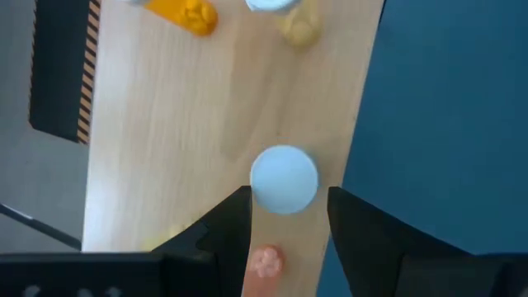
<question>image from the wrist: is it up or down to get on the yellowish bottle located at (298, 30)</question>
<answer>up</answer>
<question>Moving forward 10 centimetres along where it's aimed, does the hand stay short of the yellowish bottle located at (298, 30)?</question>
<answer>no</answer>
